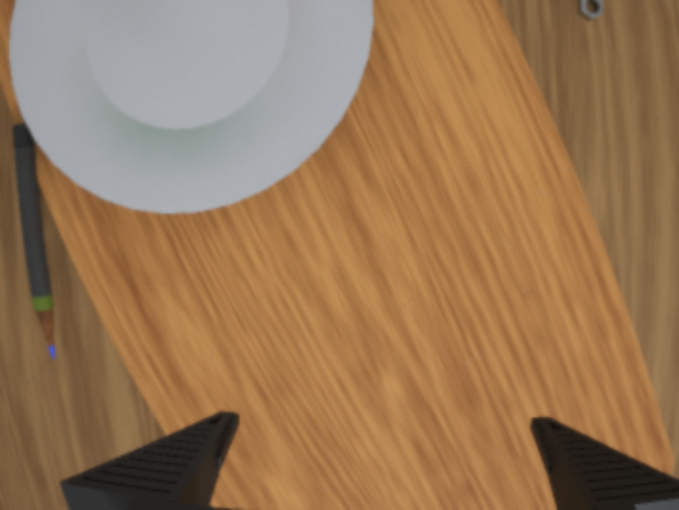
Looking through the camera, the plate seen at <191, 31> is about 27 centimeters away.
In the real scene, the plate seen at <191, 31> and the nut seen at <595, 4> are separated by 21 centimeters, point to point.
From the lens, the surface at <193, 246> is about 29 centimeters away.
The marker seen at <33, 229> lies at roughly 27 centimeters from the camera.
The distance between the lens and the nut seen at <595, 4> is 27 centimeters.
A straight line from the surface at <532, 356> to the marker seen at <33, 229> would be 27 centimeters long.
